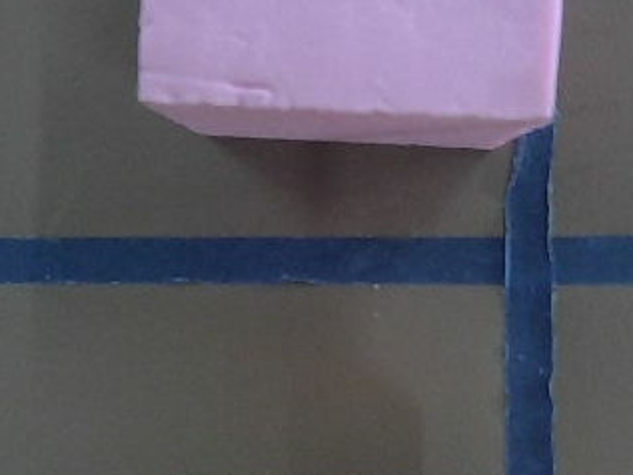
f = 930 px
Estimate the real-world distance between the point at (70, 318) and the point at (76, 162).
I get 0.032 metres.
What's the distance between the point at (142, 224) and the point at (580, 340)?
Straight line: 0.091 metres.
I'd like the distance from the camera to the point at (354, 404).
Its depth is about 0.188 metres.
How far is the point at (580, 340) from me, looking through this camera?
I'd say 0.187 metres.
